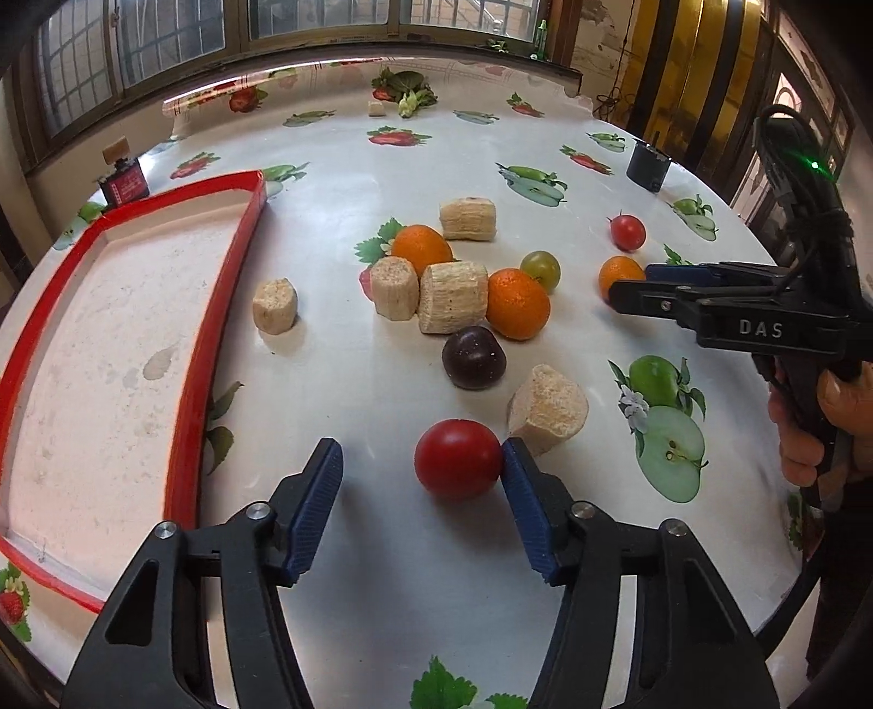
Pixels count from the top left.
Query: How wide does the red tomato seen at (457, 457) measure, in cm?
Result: 3 centimeters
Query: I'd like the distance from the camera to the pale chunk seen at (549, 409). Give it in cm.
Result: 12 centimeters
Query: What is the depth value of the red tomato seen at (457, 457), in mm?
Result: 104 millimeters
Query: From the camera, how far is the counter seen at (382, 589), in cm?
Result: 10 centimeters
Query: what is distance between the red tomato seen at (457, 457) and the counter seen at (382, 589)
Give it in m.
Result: 0.06 meters
